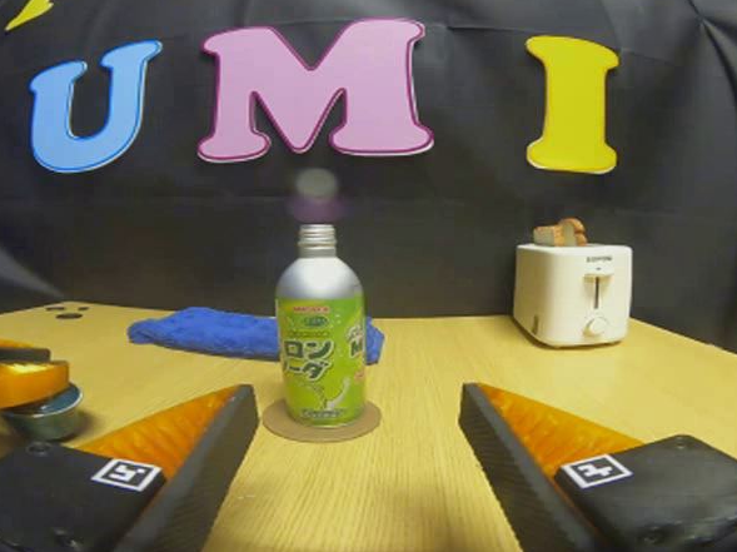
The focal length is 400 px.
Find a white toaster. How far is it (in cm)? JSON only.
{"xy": [573, 278], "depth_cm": 41.9}
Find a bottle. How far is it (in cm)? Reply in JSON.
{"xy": [318, 288], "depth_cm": 27.1}
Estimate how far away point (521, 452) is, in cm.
8.9
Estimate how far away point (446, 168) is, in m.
0.579
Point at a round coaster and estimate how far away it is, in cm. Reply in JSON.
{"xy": [279, 422], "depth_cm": 29.3}
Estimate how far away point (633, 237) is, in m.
0.564
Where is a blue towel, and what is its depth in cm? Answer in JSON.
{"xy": [212, 332], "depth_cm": 52.0}
